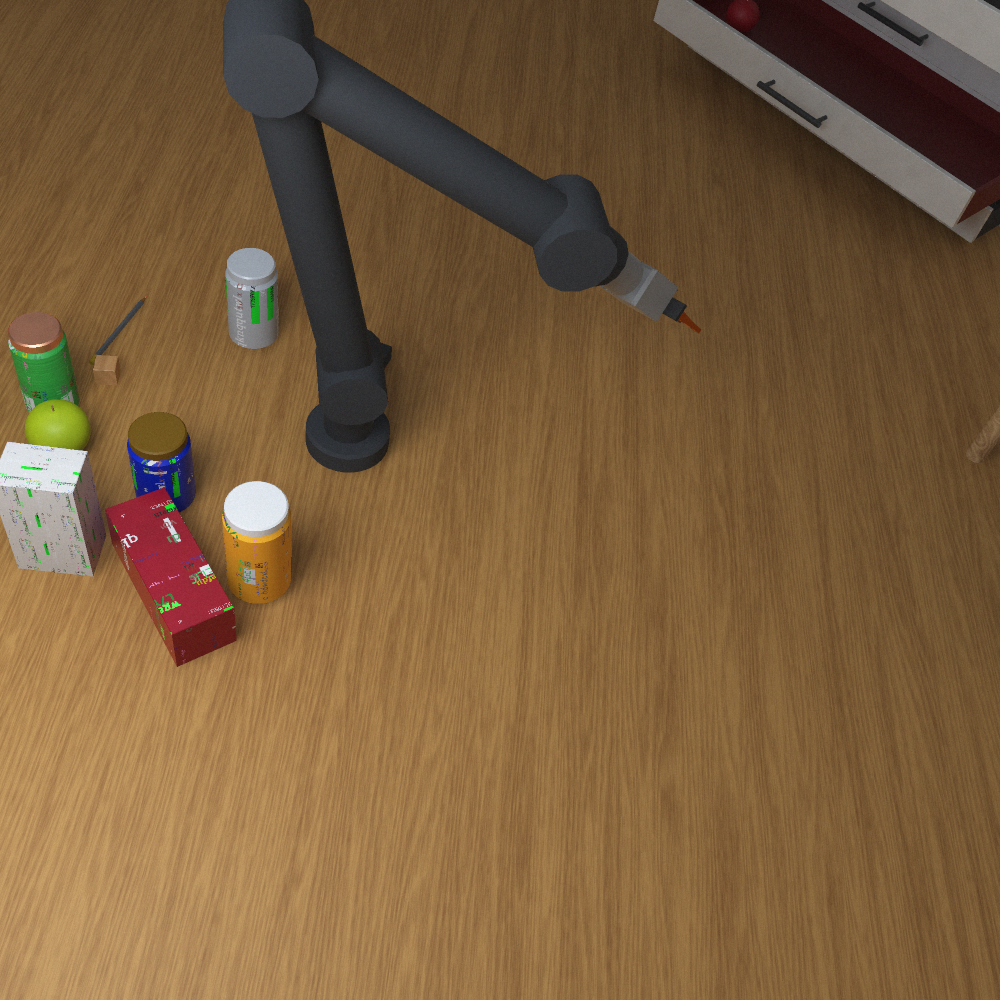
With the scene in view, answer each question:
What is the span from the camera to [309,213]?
45.08 inches

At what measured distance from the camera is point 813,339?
1.762m

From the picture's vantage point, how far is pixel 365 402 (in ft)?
4.481

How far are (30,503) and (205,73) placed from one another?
107.5 centimetres

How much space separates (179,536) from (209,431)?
0.235 m

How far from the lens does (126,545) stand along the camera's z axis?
125.6cm

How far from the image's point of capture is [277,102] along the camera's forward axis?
3.362 feet

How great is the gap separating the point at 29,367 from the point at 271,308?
1.070 feet

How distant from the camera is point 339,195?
1808mm

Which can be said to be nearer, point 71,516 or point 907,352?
point 71,516

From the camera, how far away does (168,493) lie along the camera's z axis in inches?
52.61

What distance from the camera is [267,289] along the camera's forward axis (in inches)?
58.60

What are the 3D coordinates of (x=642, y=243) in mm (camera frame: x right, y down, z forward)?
(238, -428, 1848)

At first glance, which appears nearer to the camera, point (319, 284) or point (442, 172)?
point (442, 172)

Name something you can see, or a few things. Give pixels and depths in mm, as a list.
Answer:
- box (171, 576): 1240 mm

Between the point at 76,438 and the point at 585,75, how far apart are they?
127.6cm

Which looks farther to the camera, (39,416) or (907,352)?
(907,352)

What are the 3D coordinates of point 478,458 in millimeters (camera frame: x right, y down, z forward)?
(-29, -56, 1507)
